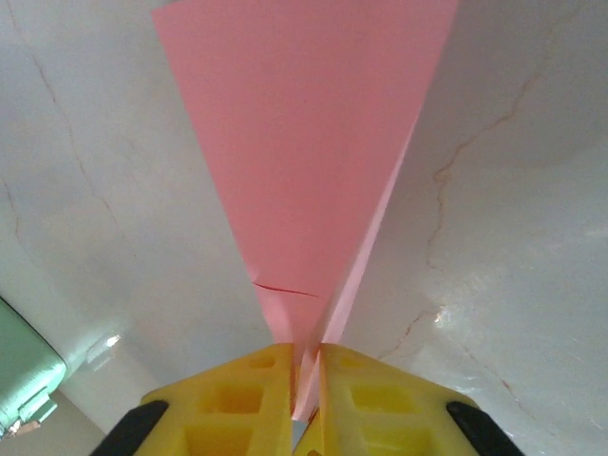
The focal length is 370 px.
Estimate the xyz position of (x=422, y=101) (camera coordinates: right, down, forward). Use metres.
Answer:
(0.028, -0.030, 0.087)

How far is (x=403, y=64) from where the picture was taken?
3.34 inches

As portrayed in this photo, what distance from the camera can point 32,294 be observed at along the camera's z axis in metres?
0.354

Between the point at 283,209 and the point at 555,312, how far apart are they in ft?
0.276

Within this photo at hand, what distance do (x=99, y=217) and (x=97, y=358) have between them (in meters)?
0.228

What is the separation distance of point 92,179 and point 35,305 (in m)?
0.268

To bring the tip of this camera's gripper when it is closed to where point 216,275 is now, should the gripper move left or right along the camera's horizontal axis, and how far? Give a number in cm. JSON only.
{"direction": "left", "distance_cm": 4.1}

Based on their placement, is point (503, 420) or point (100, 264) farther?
point (100, 264)

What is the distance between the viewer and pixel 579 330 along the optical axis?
9.8cm

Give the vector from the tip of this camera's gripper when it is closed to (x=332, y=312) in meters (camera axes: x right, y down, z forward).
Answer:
(0.010, -0.002, 0.047)

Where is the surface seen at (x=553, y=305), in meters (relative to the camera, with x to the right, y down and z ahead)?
(0.066, 0.020, 0.098)

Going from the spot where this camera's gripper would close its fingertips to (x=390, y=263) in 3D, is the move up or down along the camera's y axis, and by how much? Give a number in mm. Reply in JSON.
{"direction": "up", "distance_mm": 22}

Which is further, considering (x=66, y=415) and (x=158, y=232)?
(x=66, y=415)

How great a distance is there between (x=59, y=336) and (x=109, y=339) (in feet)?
0.417

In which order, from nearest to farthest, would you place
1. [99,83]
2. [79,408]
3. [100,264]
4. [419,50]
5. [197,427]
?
[197,427] < [419,50] < [99,83] < [100,264] < [79,408]

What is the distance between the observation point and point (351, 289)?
13.2 cm

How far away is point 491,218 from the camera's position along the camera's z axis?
94mm

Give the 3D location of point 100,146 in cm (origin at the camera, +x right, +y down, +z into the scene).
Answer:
(-8.9, -3.6, 16.3)

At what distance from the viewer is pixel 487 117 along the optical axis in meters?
0.082

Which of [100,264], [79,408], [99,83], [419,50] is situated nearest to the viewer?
[419,50]

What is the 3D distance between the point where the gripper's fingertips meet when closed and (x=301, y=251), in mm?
46

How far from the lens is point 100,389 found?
17.08 inches

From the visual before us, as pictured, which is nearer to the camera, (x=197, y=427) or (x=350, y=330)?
(x=197, y=427)

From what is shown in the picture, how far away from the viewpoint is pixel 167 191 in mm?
156

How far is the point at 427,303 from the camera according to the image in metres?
0.119

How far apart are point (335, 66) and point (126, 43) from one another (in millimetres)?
76

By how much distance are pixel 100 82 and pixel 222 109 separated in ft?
0.192
